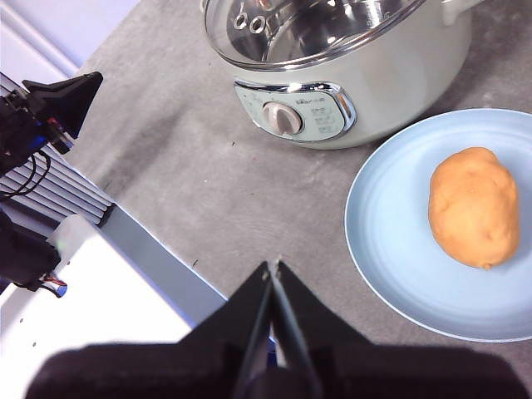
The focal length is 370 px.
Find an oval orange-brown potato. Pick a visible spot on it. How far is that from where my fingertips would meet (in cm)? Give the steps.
Where the fingertips would meet: at (272, 270), depth ≈ 13.4 cm
Oval orange-brown potato: at (474, 201), depth ≈ 26.6 cm
Ahead = object depth - fingertip depth = 26.6 - 13.4 = 13.2 cm
Right of the fingertips ≈ 14.2 cm
Down from the fingertips ≈ -2.4 cm
Distance = √(ahead² + right² + down²) = √(13.2² + 14.2² + (-2.4)²) = 19.5 cm
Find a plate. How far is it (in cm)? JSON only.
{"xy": [455, 299], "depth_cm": 29.3}
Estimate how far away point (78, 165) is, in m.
0.595
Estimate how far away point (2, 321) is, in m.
0.506
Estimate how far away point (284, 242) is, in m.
0.383
